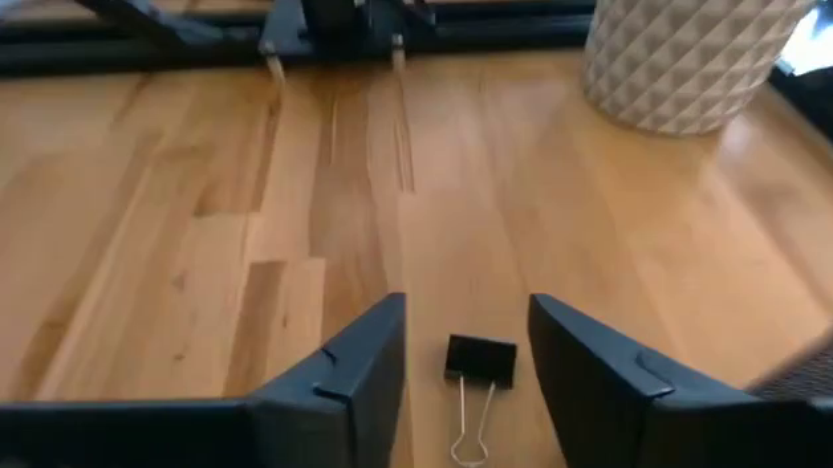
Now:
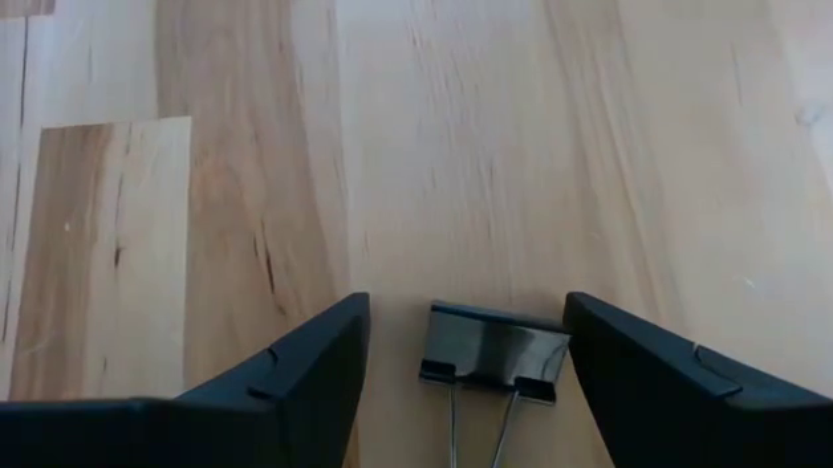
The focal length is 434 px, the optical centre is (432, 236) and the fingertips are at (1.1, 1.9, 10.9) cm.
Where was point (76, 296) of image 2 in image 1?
[262, 342]
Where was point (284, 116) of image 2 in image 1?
[372, 258]
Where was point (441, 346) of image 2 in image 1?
[457, 356]
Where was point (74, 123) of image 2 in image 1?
[266, 260]
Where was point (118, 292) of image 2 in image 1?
[284, 340]
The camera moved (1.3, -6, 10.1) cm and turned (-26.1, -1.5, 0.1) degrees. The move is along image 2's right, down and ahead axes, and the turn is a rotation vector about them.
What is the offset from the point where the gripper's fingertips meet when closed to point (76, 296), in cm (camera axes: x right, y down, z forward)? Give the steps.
In image 1: (262, 342)
Lens distortion: small
With the camera's turn undone = (262, 342) rotated by (26.1, 1.5, -0.1) degrees = (276, 141)
Parallax in x = 276 - 76 = 200 px
Pixels from centre = 276 - 432 = -156 px
Depth = (focal length * move right - pixels from centre * move ahead) / parallax = (434 * 1.3 - (-156) * 10.1) / 200 = (564.2 - (-1575.6)) / 200 = 2139.8 / 200 = 10.7 cm
Right of the camera = (x - centre x) * depth / focal length = (76 - 432) * 10.7 / 434 = -8.8 cm
Down from the camera = (y - centre y) * depth / focal length = (296 - 236) * 10.7 / 434 = 1.5 cm
From the fingertips = (right, down, depth) - fingertips = (-8.8, 1.5, 10.7) - (1.1, 1.9, 10.9) = (-9.9, -0.4, -0.2) cm
Between the fingers? no
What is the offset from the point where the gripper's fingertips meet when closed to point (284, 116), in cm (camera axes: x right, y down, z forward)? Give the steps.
In image 1: (372, 258)
Lens distortion: small
With the camera's turn undone = (372, 258) rotated by (26.1, 1.5, -0.1) degrees = (379, 50)
Parallax in x = 379 - 284 = 95 px
Pixels from centre = 379 - 432 = -53 px
Depth = (focal length * move right - pixels from centre * move ahead) / parallax = (434 * 1.3 - (-53) * 10.1) / 95 = (564.2 - (-535.3)) / 95 = 1099.5 / 95 = 11.6 cm
Right of the camera = (x - centre x) * depth / focal length = (284 - 432) * 11.6 / 434 = -4.0 cm
Down from the camera = (y - centre y) * depth / focal length = (116 - 236) * 11.6 / 434 = -3.2 cm
From the fingertips = (right, down, depth) - fingertips = (-4.0, -3.2, 11.6) - (1.1, 1.9, 10.9) = (-5.1, -5.1, 0.7) cm
Between the fingers? no
